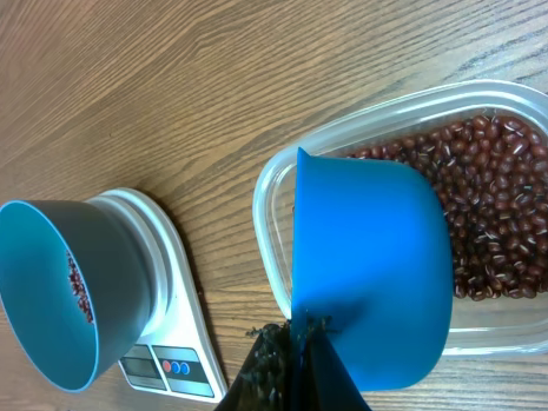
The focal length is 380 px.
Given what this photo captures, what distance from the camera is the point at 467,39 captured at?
202 mm

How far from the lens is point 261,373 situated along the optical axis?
0.068m

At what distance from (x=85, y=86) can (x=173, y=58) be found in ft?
0.460

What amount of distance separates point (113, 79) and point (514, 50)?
34.9cm

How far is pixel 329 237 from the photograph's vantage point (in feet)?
0.346

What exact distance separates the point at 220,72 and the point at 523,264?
0.819 feet

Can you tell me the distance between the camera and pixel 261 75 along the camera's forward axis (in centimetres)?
28.6

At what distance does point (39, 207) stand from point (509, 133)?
0.315 m

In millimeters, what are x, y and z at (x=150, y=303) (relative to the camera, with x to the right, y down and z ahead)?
(-108, 86, 346)

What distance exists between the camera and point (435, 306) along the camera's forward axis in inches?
4.16

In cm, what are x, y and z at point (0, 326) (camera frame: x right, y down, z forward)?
(-47.0, 21.0, 69.3)

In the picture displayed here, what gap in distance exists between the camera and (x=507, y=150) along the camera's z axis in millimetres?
167

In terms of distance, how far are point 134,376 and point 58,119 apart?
0.308 meters

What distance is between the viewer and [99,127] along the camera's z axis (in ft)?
1.368

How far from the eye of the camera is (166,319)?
373 millimetres

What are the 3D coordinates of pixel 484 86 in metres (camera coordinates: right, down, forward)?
(0.085, -0.048, 0.147)

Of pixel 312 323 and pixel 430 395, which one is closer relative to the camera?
pixel 312 323

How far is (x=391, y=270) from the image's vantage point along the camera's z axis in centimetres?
10.4

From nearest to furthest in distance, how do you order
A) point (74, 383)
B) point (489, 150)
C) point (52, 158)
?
point (489, 150) < point (74, 383) < point (52, 158)

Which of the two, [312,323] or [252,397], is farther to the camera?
[312,323]

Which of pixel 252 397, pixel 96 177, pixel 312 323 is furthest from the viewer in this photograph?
pixel 96 177

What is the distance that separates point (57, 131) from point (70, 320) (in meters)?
0.221

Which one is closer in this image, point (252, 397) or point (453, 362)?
point (252, 397)
